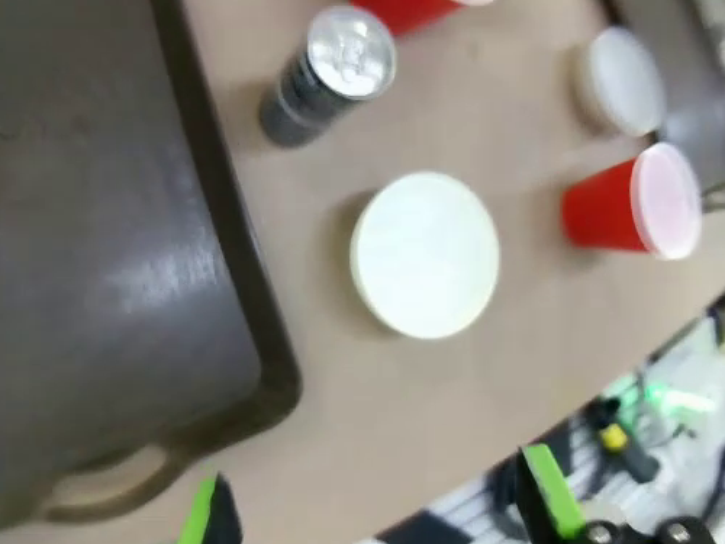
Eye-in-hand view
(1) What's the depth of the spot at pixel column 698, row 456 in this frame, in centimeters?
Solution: Depth: 75.3 cm.
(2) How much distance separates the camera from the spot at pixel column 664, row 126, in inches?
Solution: The camera is 22.7 in from the spot at pixel column 664, row 126.
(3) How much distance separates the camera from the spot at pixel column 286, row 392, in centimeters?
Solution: 33.5 cm or so.
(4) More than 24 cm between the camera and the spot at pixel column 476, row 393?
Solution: yes
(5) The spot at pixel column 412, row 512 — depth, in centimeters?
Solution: That's 39.5 cm.
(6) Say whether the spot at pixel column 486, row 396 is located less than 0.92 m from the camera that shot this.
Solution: yes
